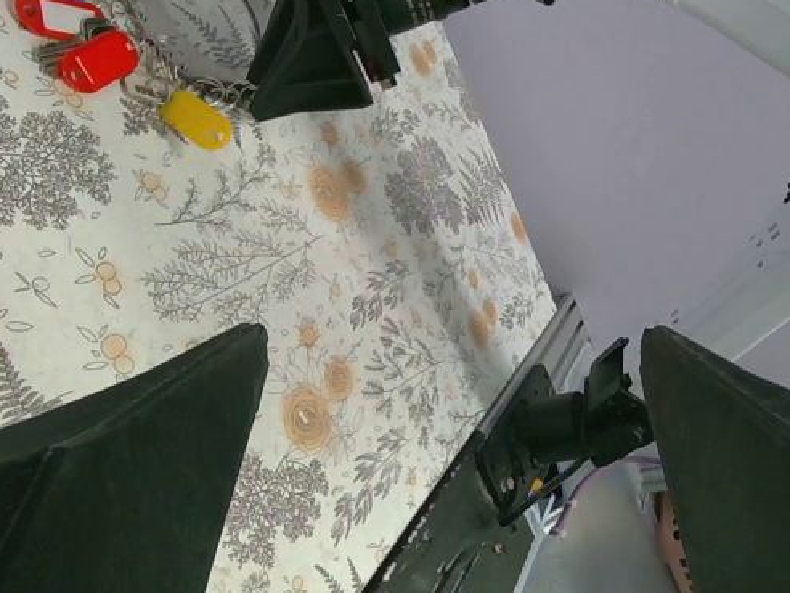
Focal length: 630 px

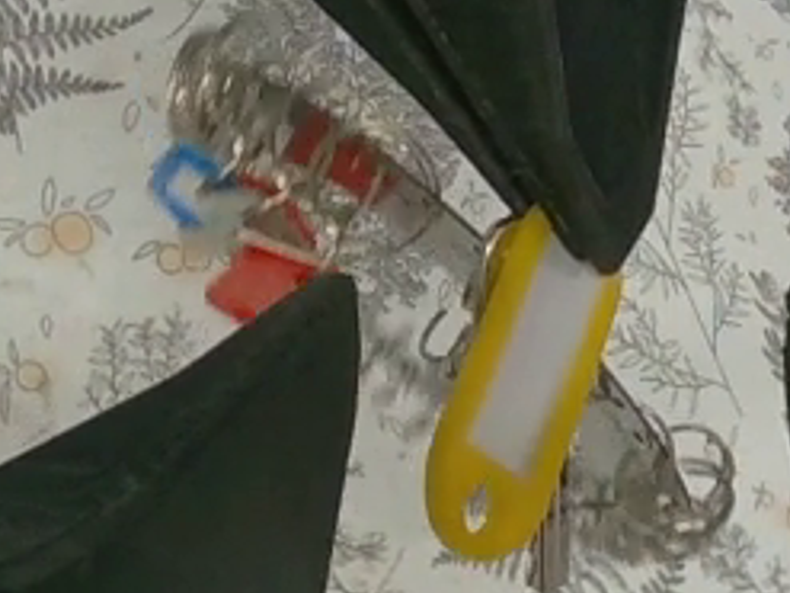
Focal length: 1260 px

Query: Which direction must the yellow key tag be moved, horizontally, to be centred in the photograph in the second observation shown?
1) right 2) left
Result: 2
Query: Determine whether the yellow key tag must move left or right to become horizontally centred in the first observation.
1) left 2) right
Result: 2
